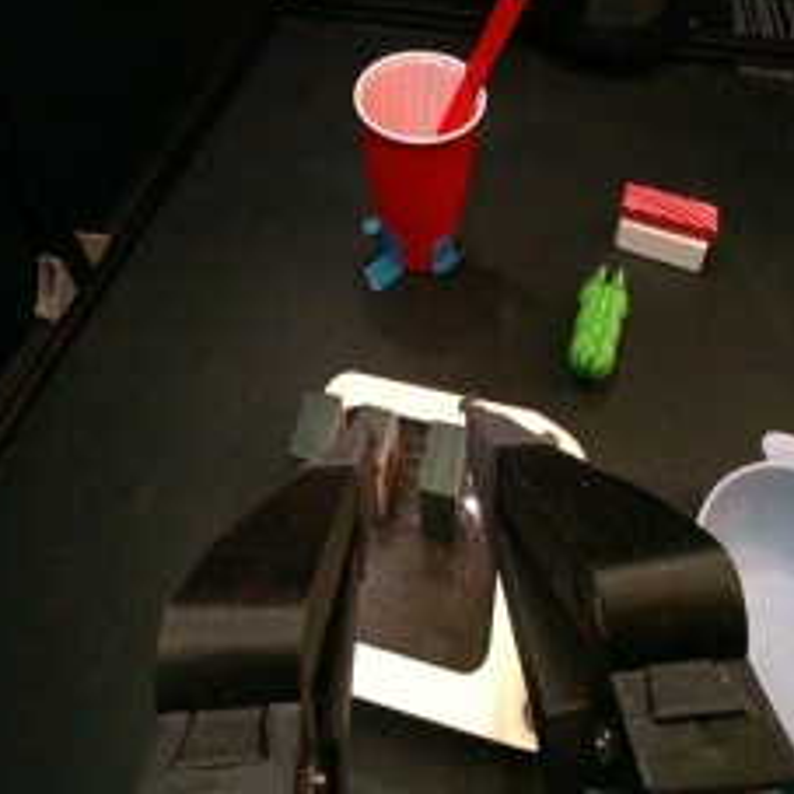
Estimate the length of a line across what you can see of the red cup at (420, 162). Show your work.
Real span: about 7.9 cm
Edges: (369, 162), (470, 162)
Span in the image = 470 - 369 = 101 px
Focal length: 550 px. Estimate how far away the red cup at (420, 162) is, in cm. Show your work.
Depth = focal length * real span / span in the image = 550 * 7.9 / 101 = 43.0 cm
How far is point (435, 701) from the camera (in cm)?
27.9
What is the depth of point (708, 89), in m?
0.59
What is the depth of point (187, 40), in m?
0.59
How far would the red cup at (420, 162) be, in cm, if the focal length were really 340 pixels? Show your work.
Depth = focal length * real span / span in the image = 340 * 7.9 / 101 = 26.6 cm
